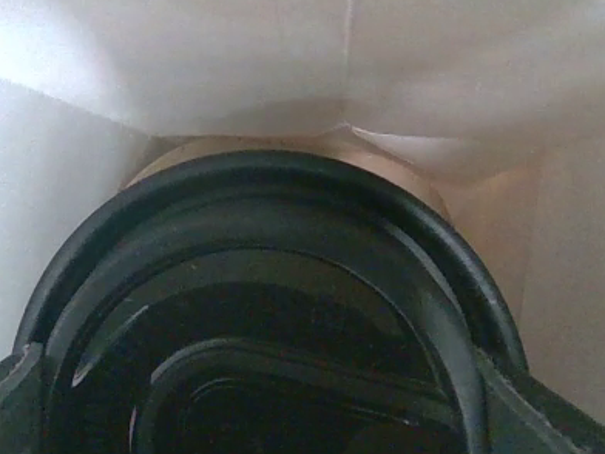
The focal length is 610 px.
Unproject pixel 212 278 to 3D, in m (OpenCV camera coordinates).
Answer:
(-0.014, 0.008, 0.090)

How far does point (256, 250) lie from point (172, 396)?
25mm

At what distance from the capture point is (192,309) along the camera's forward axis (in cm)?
9.1

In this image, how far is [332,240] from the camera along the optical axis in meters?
0.092

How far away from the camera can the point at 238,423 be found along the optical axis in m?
0.092

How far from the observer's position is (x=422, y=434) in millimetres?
92

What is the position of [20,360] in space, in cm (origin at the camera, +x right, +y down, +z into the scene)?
(-4.0, 1.9, 8.4)

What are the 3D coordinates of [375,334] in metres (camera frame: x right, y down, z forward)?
(0.010, 0.015, 0.092)

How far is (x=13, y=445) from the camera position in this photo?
78mm

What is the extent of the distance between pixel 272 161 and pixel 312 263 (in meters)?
0.020

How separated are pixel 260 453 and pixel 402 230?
1.67 inches

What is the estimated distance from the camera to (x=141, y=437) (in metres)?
0.093

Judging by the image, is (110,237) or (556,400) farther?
(110,237)

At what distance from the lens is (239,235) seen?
0.092 metres

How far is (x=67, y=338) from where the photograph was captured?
0.091 meters

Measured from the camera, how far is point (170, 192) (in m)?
0.100

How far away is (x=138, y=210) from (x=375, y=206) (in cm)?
4.0

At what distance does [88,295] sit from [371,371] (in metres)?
0.044

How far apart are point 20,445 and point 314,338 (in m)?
0.043

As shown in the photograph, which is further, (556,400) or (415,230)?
(415,230)
